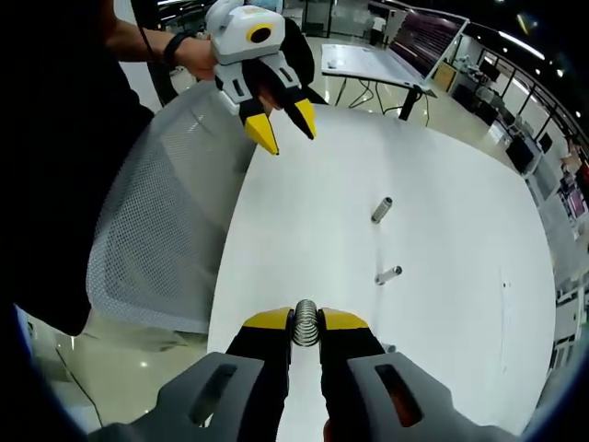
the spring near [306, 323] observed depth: 4.2 in
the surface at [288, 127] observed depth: 16.2 in
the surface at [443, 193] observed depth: 13.5 in
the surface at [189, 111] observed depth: 9.8 in
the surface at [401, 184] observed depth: 13.5 in
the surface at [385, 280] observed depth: 9.4 in
